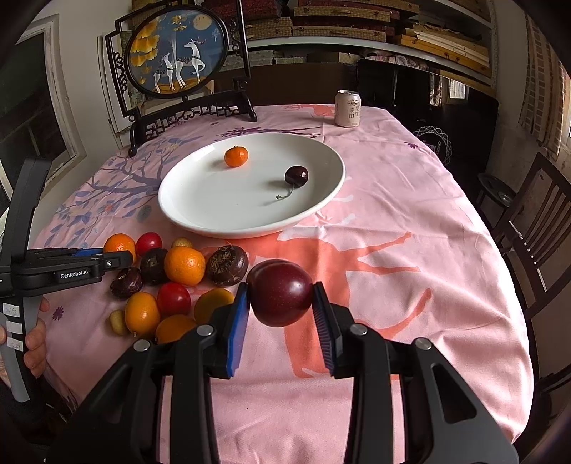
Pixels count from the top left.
1. How far from the camera would you say the spot at column 440, row 168 is? (in millimeters) No need to be exact. Tell me briefly.
Estimated at 310 mm.
2. At what distance from the camera does the spot at column 391, row 250 appear? (in millimeters) No need to be exact. Tell me briefly.
Estimated at 206 mm.
3. How far are the spot at column 146, row 357 and the spot at column 194, row 79 from each other? (in millimeters) No need to be exact. Tell me briefly.
It's about 673 mm.
4. If I'm looking through this camera, how far away is the spot at column 392, row 369? (in millimeters) No need to be exact. Tell me briefly.
Maybe 61 mm.
5. How far off is the spot at column 181, row 293 from whoever took this picture? (in millimeters) No need to be exact. Tell me briefly.
About 167 mm from the camera.
